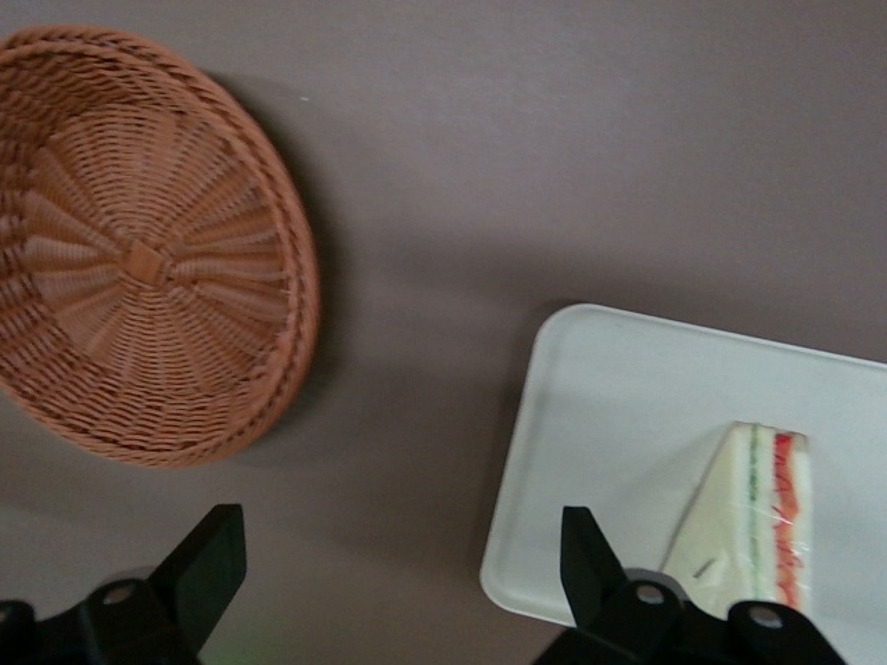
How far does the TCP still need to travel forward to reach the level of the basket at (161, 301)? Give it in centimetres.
About 25.0 centimetres.
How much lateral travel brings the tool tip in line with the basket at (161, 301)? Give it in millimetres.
My estimate is 201 millimetres left.
